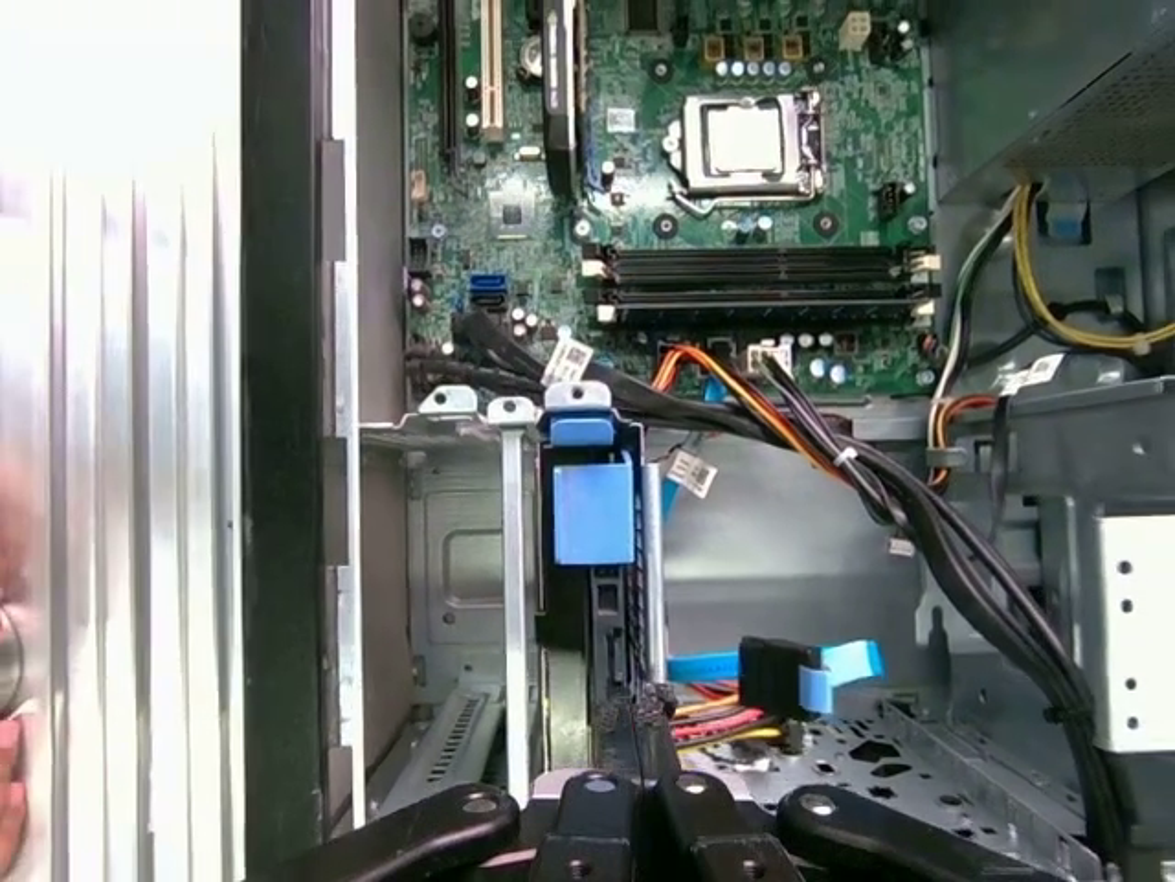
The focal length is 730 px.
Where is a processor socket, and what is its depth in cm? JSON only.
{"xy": [737, 147], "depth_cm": 33.4}
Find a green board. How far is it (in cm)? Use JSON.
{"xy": [463, 206], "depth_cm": 33.6}
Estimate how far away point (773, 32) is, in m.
0.34
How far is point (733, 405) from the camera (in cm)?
28.9
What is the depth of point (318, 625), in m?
0.17
